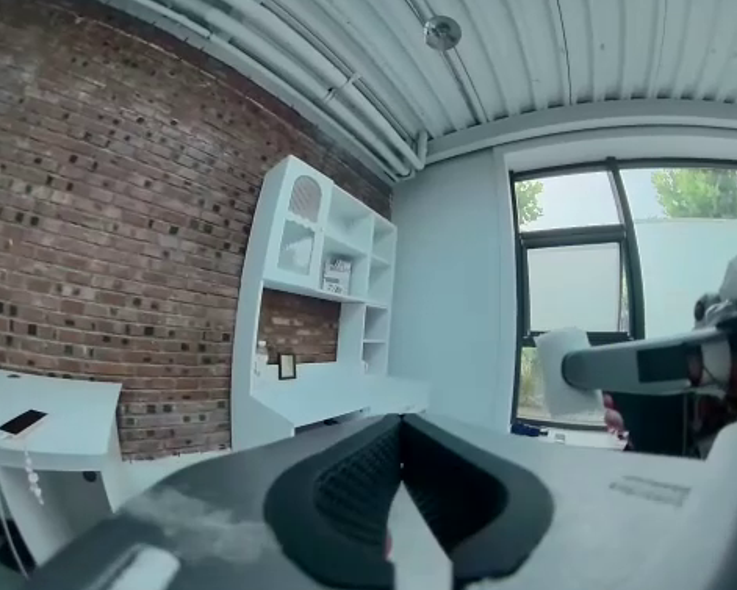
Prompt: Can you tell how far the spot at x=208, y=118 is from the camera?
Response: 100 centimeters

Prompt: Okay, how far behind the spot at x=191, y=202 does the spot at x=334, y=86 sit?
Response: 23 centimeters

Prompt: Estimate the extra distance from the camera to the spot at x=467, y=304 compared with the spot at x=179, y=327.
Response: 69 centimeters

Prompt: Tell me the distance between the camera and the spot at x=294, y=366.
Response: 135 centimeters

